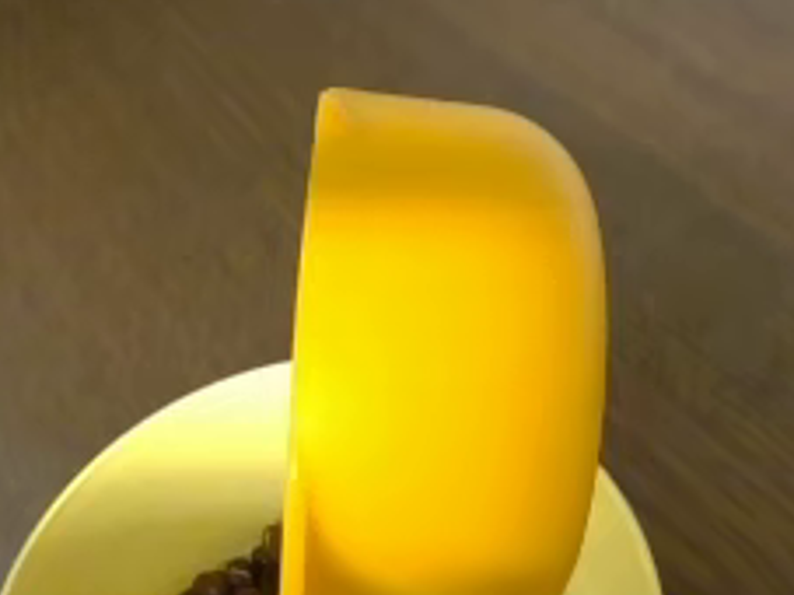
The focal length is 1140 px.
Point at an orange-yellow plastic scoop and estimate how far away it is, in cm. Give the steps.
Position in the image: (452, 264)
Edge pixels: (292, 433), (596, 452)
Size in pixels = sqrt((596 - 292)^2 + (452 - 433)^2) = 305 px
Real size ≈ 2.8 cm
Distance from the camera = focal length * real size / size in pixels = 1140 * 2.8 / 305 = 10.5 cm
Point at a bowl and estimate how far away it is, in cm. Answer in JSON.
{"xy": [166, 505], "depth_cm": 23.7}
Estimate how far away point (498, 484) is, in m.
0.102
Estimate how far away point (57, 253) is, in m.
0.399
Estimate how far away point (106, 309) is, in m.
0.377
